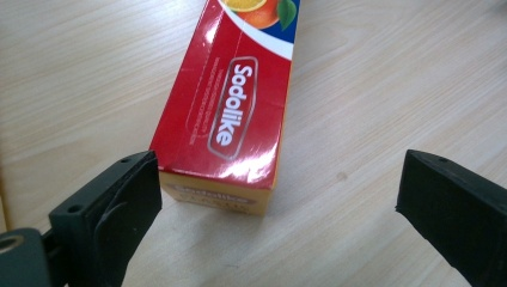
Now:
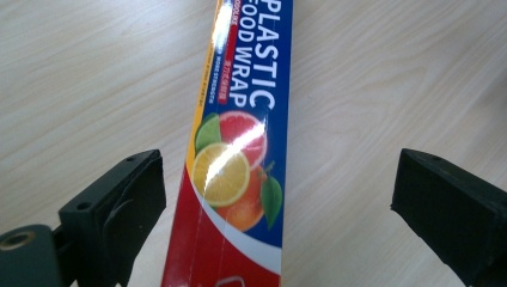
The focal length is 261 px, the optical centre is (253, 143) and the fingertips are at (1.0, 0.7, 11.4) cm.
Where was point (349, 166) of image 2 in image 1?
[363, 51]
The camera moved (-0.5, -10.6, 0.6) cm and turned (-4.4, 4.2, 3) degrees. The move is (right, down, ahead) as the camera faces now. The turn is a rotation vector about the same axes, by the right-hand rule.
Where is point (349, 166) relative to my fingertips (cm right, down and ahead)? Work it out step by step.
Same point in image 1: (363, 51)
Lens distortion: small
With the camera's turn undone = (363, 51) rotated by (4.4, -4.2, -3) degrees = (339, 25)
Shift in y = 25 - 166 = -141 px
Pixels from centre = 25 - 143 = -118 px
Depth = (focal length · move down - pixels from centre · move ahead) / shift = (261 · (-10.6) - (-118) · 0.6) / (-141) = (-2766.6 - (-70.8)) / (-141) = -2695.8 / (-141) = 19.1 cm
Right of the camera = (x - centre x) · depth / focal length = (349 - 253) · 19.1 / 261 = 7.0 cm
Down from the camera = (y - centre y) · depth / focal length = (166 - 143) · 19.1 / 261 = 1.7 cm
From the fingertips = (right, down, depth) - fingertips = (7.0, 1.7, 19.1) - (1.0, 0.7, 11.4) = (6.0, 1.0, 7.7) cm
Between the fingers? no
